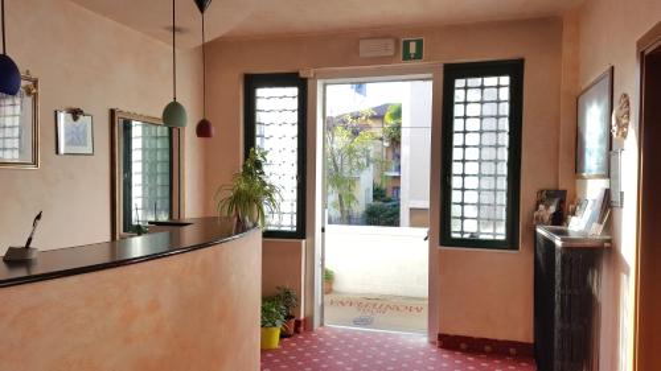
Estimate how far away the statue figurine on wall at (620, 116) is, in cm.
267.4
